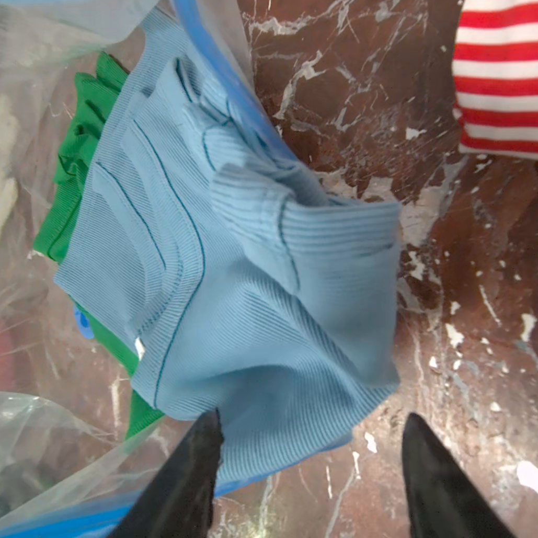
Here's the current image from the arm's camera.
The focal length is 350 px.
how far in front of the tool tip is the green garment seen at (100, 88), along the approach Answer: 25.6 cm
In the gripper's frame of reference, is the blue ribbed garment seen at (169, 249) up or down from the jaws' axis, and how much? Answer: Down by 2.4 cm
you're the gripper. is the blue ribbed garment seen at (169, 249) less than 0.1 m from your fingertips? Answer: No
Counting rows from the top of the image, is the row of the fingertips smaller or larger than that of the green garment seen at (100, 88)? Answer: Larger
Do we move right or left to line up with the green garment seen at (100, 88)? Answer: Left
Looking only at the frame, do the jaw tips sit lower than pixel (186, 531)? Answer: No
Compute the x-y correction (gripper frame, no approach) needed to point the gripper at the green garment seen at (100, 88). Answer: Left by 18.0 cm, up by 5.2 cm
